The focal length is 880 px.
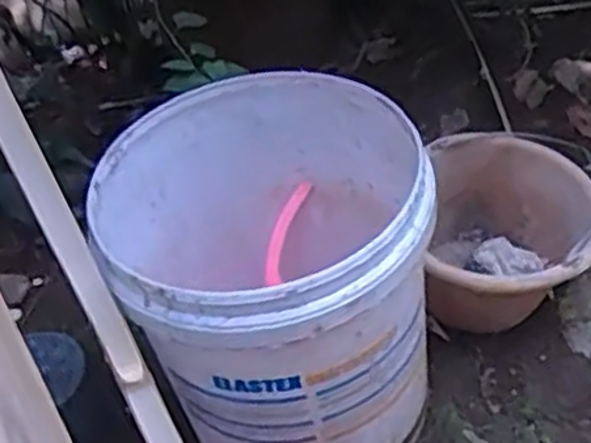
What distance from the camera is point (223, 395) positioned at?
32.03 inches

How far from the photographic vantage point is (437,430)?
3.267ft

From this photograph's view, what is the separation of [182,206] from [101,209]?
11.5 cm

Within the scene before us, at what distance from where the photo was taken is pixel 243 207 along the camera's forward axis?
38.35 inches

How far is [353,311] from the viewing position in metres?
0.724

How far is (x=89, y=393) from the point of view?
1.042 m

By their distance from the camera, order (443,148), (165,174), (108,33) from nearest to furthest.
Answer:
(165,174), (443,148), (108,33)

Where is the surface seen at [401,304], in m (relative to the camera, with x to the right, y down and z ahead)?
(0.096, 0.075, 0.789)

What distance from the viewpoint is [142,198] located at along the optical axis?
89.9 cm

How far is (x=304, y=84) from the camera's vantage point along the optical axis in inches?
35.73

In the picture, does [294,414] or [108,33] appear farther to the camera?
[108,33]

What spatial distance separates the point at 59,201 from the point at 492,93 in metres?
0.878

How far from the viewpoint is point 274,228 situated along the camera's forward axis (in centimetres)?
99.0

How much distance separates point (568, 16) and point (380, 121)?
80.2 centimetres

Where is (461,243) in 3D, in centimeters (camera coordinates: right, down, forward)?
(22.7, 2.9, 118.6)

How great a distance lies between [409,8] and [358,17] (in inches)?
3.95

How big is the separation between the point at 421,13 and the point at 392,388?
0.955 metres

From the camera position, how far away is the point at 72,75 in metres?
1.831

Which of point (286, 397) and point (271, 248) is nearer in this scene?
point (286, 397)

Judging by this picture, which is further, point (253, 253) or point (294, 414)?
point (253, 253)

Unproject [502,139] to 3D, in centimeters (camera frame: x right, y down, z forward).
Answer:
(26.8, -10.6, 112.5)

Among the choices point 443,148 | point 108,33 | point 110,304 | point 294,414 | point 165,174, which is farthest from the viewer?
point 108,33

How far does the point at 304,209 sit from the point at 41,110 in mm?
877
